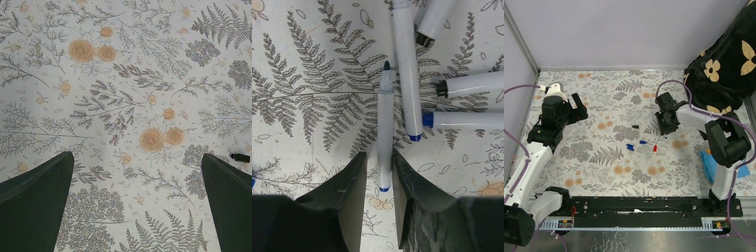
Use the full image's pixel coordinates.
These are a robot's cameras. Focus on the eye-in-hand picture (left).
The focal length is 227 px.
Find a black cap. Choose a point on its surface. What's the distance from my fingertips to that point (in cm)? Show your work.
Where the fingertips would meet: at (138, 156), depth ≈ 14.9 cm
Black cap: at (239, 157), depth ≈ 39.3 cm
Forward = object depth − fingertip depth = 39.3 − 14.9 = 24.4 cm
Right of the fingertips ≈ 17.4 cm
Down from the fingertips ≈ 3.2 cm
Distance = √(forward² + right² + down²) = √(24.4² + 17.4² + 3.2²) = 30.1 cm
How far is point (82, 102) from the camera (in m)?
0.345
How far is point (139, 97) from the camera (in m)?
0.372
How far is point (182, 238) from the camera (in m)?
0.350
